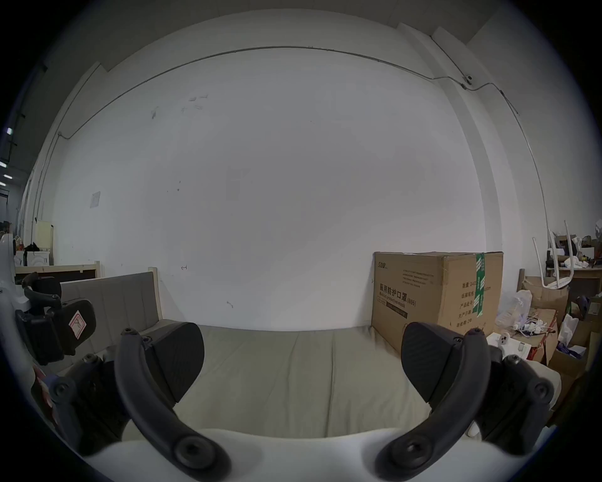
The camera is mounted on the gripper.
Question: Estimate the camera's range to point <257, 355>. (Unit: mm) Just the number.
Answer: 728

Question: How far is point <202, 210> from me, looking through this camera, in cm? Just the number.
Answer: 105.2

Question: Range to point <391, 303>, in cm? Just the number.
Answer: 84.0

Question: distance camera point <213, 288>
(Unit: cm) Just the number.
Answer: 103.2

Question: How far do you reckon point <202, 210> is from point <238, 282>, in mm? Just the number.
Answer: 530

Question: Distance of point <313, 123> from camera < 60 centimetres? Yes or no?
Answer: no

